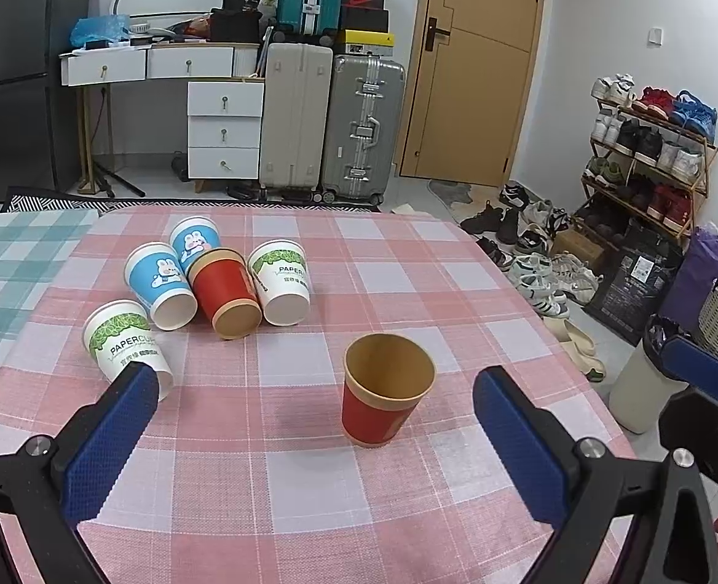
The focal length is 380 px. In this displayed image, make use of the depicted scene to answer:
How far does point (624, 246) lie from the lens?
4.464 feet

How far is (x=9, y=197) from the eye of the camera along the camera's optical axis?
1.280 metres

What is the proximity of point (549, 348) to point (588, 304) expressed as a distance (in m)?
1.217

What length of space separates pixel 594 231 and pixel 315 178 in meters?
1.472

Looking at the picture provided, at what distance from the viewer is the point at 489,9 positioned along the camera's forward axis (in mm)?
1874

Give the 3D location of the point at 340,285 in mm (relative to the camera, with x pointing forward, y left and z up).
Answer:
(518, 26, 9)

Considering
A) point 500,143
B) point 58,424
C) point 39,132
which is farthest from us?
point 500,143

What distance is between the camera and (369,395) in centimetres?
26.8

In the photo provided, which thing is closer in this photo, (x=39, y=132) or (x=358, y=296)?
(x=358, y=296)

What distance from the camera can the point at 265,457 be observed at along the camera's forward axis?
0.294 meters

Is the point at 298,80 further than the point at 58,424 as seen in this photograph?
Yes

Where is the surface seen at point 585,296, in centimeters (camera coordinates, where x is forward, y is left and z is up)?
(145.9, -100.4, -4.5)

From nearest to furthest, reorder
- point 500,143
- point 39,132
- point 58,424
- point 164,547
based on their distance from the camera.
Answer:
1. point 164,547
2. point 58,424
3. point 39,132
4. point 500,143

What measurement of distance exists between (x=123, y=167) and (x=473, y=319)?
219.5 cm

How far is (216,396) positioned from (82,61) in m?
1.710

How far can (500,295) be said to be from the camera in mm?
570

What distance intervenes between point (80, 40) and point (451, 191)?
235.3cm

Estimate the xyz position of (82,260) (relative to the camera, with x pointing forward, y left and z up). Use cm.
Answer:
(44.4, 40.0, 3.7)

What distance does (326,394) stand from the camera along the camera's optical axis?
0.364 m

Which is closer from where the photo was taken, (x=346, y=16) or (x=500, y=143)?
(x=346, y=16)

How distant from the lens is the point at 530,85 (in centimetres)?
227.4

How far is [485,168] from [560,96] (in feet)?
2.641

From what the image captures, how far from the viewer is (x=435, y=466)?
1.030 ft
